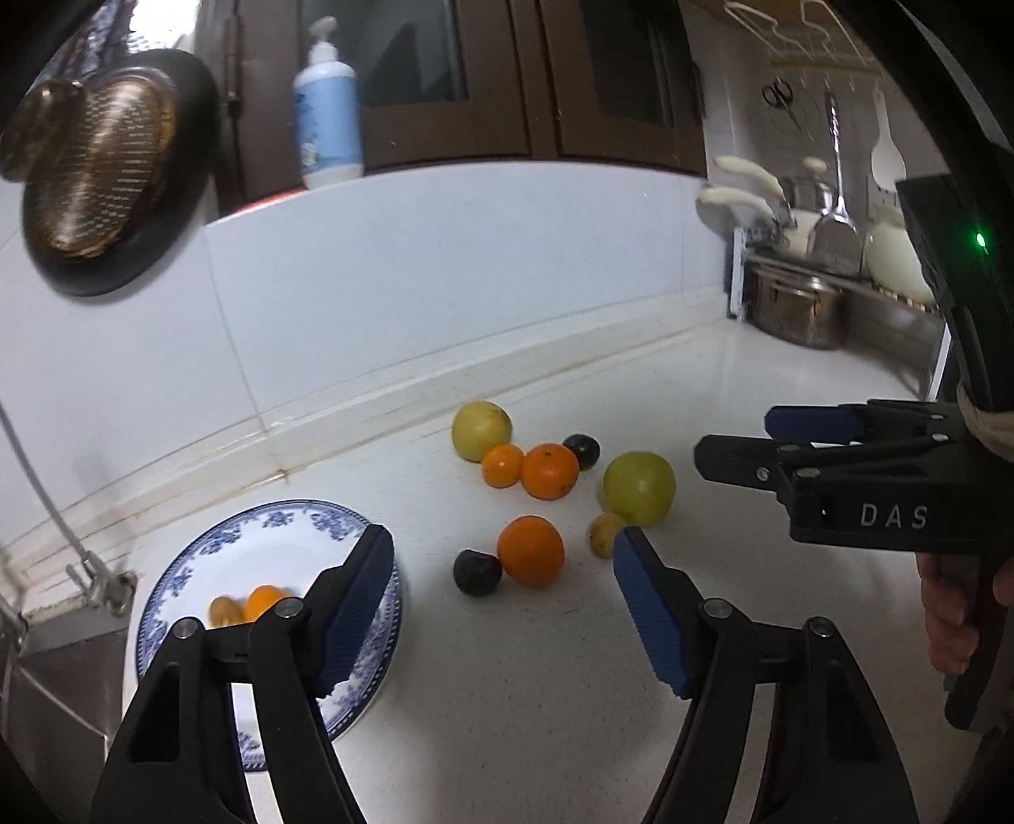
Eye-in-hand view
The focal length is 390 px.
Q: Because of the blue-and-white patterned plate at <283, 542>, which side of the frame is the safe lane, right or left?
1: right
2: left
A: 1: right
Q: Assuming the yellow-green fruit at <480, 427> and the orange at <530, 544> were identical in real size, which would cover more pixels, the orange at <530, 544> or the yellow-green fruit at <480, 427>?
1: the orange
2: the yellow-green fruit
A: 1: the orange
